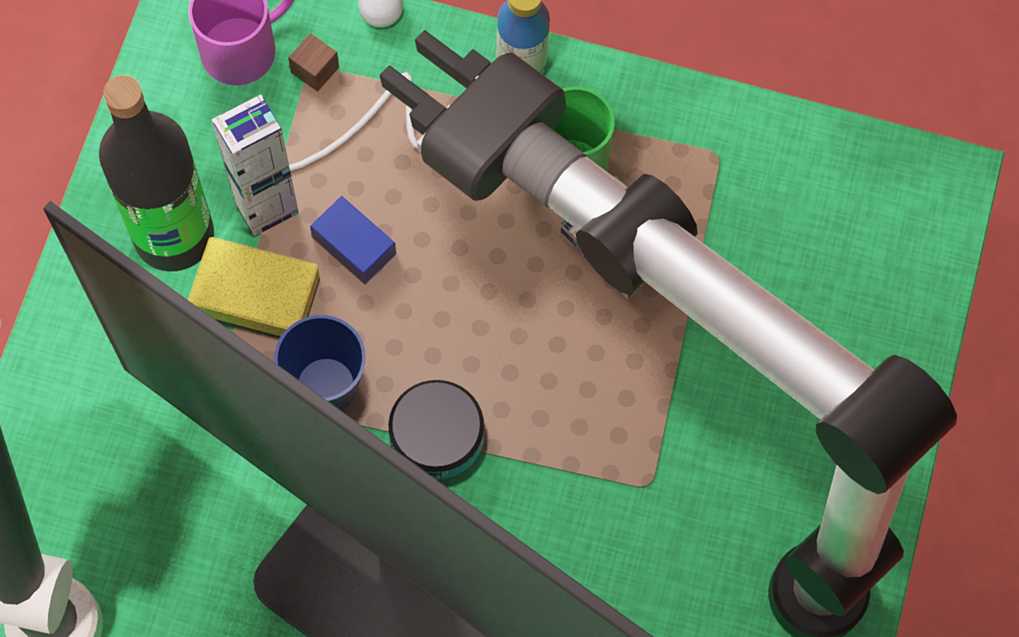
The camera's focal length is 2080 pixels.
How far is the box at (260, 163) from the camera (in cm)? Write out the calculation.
Physical size ≈ 5.6 cm
Edge pixels: (226, 173), (287, 157)
Apparent size = sqrt((287 - 226)^2 + (173 - 157)^2) = 63 px
Distance = focal length * physical size / apparent size = 2080 * 5.6 / 63 = 184.9 cm
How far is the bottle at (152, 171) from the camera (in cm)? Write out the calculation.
Physical size ≈ 7.4 cm
Edge pixels: (110, 189), (192, 156)
Apparent size = sqrt((192 - 110)^2 + (189 - 156)^2) = 88 px
Distance = focal length * physical size / apparent size = 2080 * 7.4 / 88 = 174.9 cm
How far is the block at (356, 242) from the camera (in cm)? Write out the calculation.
Physical size ≈ 7.4 cm
Edge pixels: (323, 212), (383, 266)
Apparent size = sqrt((383 - 323)^2 + (266 - 212)^2) = 81 px
Distance = focal length * physical size / apparent size = 2080 * 7.4 / 81 = 190.0 cm
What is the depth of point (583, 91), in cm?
186.7
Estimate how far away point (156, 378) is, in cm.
173.6
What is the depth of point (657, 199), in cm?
160.0
